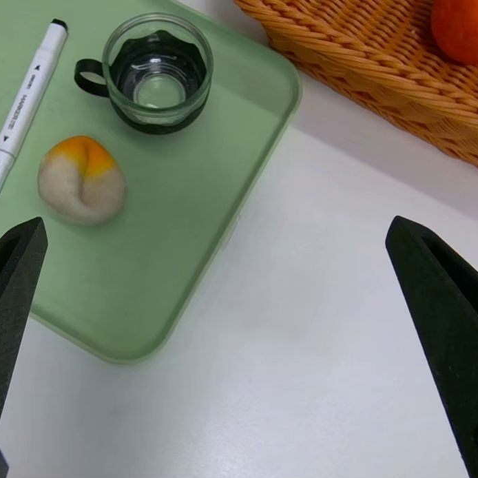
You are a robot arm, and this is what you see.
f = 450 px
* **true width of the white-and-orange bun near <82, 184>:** 6.0 cm.
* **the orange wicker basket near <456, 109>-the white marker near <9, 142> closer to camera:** The orange wicker basket.
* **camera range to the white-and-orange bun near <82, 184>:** 30.2 cm.
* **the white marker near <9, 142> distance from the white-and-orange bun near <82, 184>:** 7.5 cm.
